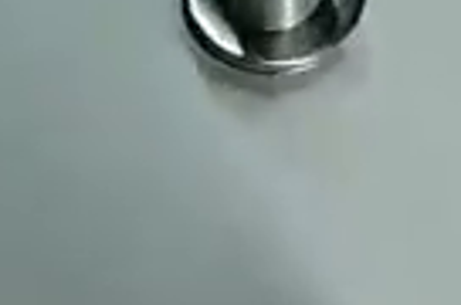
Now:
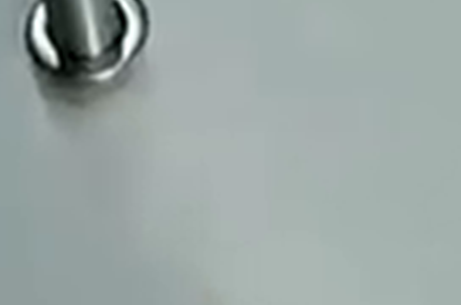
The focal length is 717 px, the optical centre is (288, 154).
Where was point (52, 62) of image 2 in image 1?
[221, 37]
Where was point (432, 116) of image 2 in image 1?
out of view
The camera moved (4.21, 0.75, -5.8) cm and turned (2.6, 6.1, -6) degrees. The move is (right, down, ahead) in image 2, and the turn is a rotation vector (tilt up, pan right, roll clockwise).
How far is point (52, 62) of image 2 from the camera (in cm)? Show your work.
Same point in image 1: (221, 37)
Lens distortion: too large to triangulate
Depth by eye ≈ 19.9 cm
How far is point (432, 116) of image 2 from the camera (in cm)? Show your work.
Same point in image 1: out of view, so can't triangulate
Depth by eye ≈ 22.5 cm
